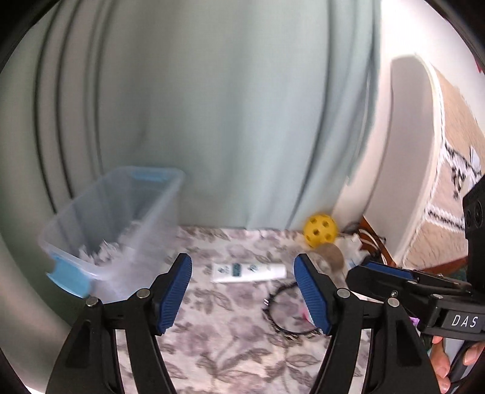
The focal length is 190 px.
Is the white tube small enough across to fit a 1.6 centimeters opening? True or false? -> False
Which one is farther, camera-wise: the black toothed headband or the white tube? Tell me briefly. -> The white tube.
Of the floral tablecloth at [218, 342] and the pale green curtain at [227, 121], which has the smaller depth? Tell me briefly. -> Should be the floral tablecloth.
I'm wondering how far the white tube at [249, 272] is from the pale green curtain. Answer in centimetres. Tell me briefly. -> Estimated: 29.4 centimeters.
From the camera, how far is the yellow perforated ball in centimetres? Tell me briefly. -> The depth is 41.1 centimeters.
